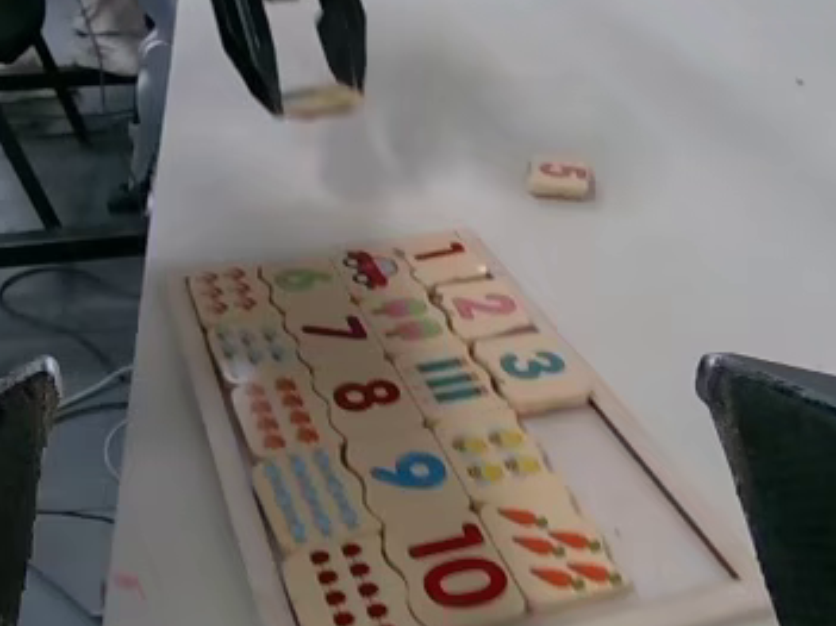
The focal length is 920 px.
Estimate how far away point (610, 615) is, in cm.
22.6
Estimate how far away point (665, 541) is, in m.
0.244
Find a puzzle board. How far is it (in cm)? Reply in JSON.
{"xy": [458, 512], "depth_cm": 25.1}
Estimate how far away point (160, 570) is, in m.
0.245
